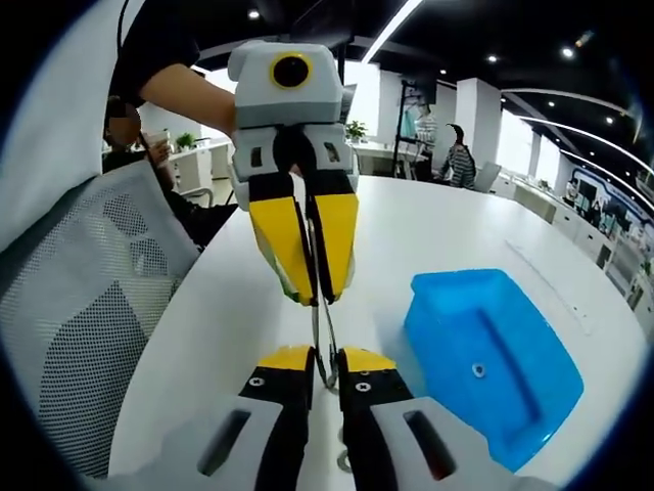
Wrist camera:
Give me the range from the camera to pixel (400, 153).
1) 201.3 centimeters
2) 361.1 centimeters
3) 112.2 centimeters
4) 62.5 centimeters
1)
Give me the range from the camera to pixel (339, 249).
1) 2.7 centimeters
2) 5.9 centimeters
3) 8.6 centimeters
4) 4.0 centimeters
3)
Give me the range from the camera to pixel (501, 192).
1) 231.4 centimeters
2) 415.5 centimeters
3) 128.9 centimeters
1)
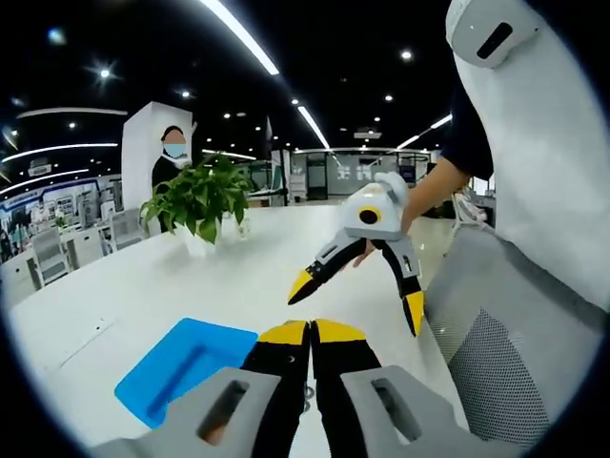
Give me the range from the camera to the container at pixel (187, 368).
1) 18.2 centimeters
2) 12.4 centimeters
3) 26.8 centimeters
1)
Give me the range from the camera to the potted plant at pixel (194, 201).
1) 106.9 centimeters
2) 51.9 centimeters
2)
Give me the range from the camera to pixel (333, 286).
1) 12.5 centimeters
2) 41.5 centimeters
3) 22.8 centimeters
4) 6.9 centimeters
2)
